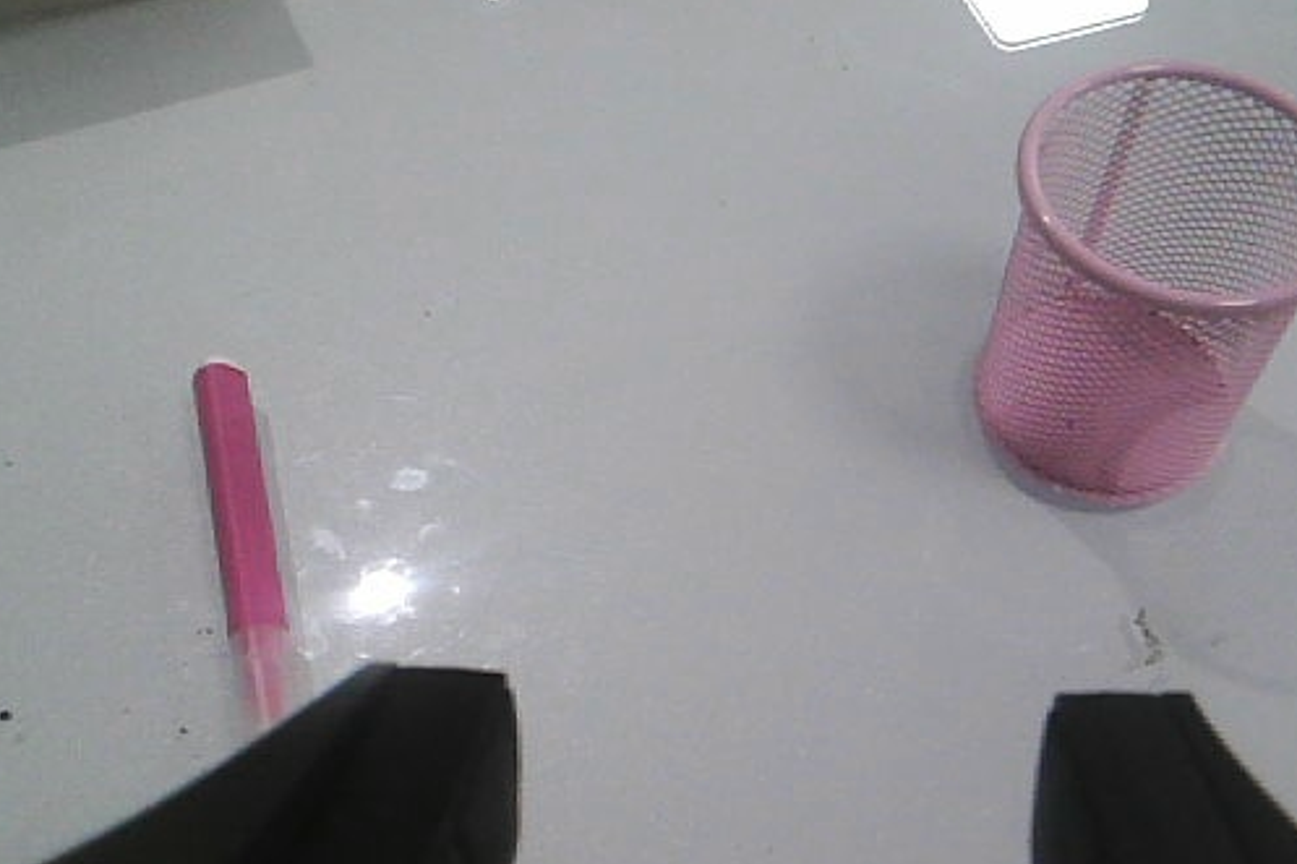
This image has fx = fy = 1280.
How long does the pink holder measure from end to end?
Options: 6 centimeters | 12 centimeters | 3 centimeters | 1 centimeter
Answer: 12 centimeters
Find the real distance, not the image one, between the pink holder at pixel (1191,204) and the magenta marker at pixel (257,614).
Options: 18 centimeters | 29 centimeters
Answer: 29 centimeters
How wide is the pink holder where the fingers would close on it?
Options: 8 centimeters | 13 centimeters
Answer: 8 centimeters
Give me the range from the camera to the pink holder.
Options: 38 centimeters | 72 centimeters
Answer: 38 centimeters
